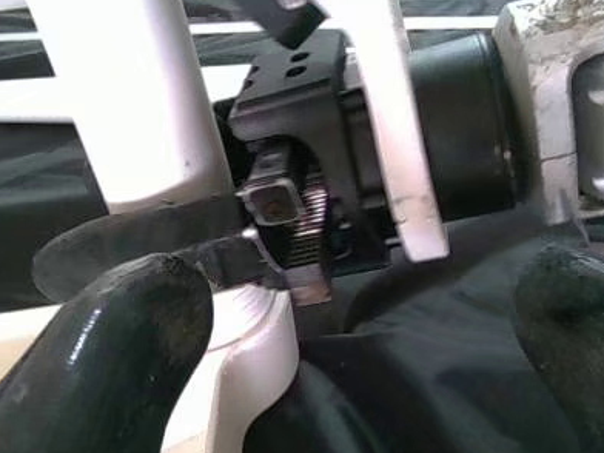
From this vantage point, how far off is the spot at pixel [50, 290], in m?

Roughly 0.169 m.

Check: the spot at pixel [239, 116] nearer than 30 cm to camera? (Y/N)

Y

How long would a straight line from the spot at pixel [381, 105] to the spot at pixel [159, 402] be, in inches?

It comes to 3.2 in.

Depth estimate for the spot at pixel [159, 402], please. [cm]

About 7.8 cm from the camera.

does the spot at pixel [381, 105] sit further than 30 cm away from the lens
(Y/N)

N

